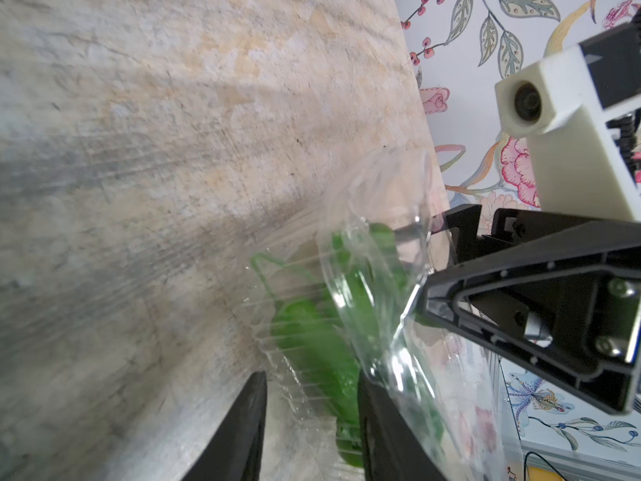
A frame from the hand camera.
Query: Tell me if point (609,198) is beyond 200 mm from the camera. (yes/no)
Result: No
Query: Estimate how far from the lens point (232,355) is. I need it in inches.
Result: 4.8 in
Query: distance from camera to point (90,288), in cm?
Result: 8.7 cm
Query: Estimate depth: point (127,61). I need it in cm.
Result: 10.6 cm
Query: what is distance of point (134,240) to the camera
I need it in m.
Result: 0.099 m
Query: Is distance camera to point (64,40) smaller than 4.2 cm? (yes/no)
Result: No
